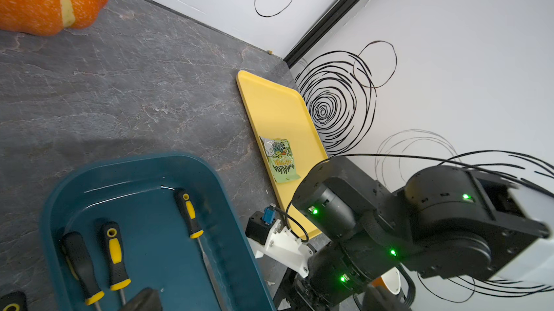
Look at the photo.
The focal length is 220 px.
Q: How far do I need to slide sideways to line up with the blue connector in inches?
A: right 0.4
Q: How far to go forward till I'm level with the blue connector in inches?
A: 6.5
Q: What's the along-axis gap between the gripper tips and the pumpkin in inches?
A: 7.2
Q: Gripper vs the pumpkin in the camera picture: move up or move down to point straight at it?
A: up
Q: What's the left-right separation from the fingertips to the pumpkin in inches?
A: left 8.1
